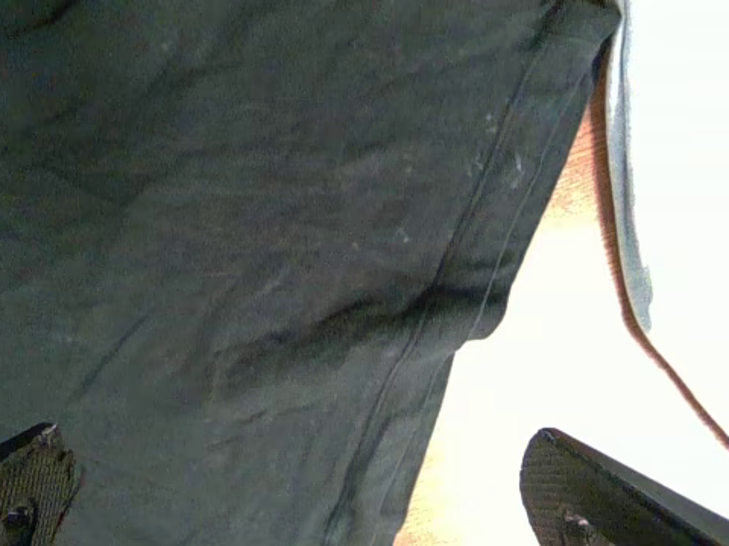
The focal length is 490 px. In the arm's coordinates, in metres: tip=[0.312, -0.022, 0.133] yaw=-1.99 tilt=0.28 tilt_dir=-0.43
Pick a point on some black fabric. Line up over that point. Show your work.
Black fabric: pixel (179, 205)
Where the gripper would land: (295, 301)
Offset right in the picture ≈ -0.055 m
Offset up in the picture ≈ 0.045 m
Picture right, in the arm's axes = (cos(yaw), sin(yaw)) = (cos(-1.99), sin(-1.99)) = (-0.407, -0.913)
Picture up, in the arm's axes = (-sin(yaw), cos(yaw)) = (0.913, -0.407)
Move = offset right * picture right + offset up * picture up = -0.055 * (-0.407, -0.913) + 0.045 * (0.913, -0.407) = (0.063, 0.032) m
New position = tip + move = (0.312, -0.022) + (0.063, 0.032) = (0.375, 0.010) m
Length of the move = sqrt(0.063^2 + 0.032^2) = 0.071 m
Lined up before the move (within 0.02 m)? 0.071 >= 0.02, so no
